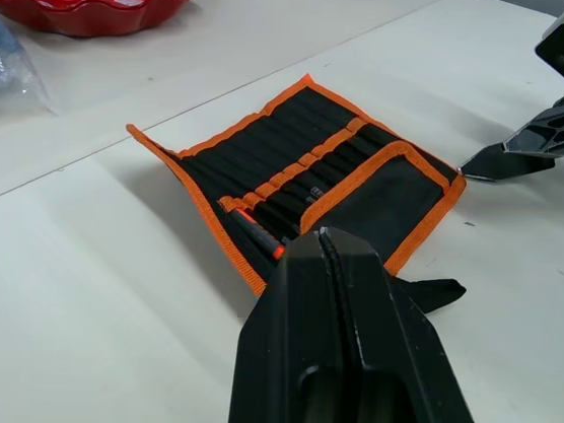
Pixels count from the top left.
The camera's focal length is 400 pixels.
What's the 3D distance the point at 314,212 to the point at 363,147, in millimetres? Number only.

78

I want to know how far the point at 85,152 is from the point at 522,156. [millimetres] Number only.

310

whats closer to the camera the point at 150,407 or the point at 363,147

point at 150,407

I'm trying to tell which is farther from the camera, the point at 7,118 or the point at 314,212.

point at 7,118

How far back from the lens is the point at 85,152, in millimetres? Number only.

286

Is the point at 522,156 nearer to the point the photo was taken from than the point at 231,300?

no

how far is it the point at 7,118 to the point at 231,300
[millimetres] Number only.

241

